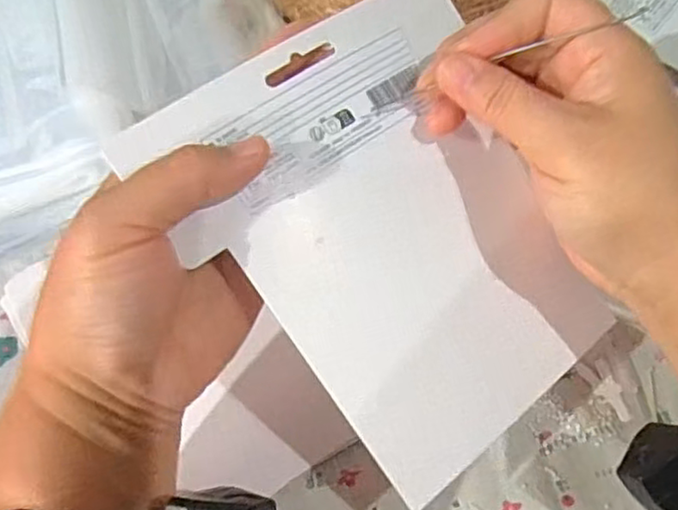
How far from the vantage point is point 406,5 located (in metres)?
0.287

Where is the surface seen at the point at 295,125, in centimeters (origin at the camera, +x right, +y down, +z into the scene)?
(-1.7, -5.0, 26.3)

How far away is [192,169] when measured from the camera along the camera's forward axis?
0.233 m

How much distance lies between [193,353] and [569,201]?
0.486 ft

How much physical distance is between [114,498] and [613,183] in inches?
8.02

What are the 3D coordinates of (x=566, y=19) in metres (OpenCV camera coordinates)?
(0.086, -0.089, 0.253)

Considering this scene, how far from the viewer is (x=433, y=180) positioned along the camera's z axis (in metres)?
0.278

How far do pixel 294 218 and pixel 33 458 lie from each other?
12.0 cm

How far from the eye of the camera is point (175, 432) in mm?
263

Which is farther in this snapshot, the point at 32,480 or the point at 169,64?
the point at 169,64

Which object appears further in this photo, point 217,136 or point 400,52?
point 400,52

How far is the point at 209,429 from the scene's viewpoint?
31.5 cm

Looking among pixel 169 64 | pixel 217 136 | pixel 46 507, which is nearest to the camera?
pixel 46 507

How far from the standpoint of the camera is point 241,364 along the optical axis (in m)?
0.334

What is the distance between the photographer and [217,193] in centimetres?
24.0

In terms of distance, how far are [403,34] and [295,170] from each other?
80 millimetres

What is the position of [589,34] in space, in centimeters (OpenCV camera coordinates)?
(9.3, -8.2, 24.8)

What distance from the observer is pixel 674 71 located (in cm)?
34.4

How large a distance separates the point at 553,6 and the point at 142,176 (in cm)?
16.3

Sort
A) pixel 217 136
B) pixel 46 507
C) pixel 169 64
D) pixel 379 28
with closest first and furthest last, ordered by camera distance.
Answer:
pixel 46 507 < pixel 217 136 < pixel 379 28 < pixel 169 64

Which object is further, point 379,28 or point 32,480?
point 379,28

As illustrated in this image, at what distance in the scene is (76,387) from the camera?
23.4 cm

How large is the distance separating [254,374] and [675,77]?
0.868ft
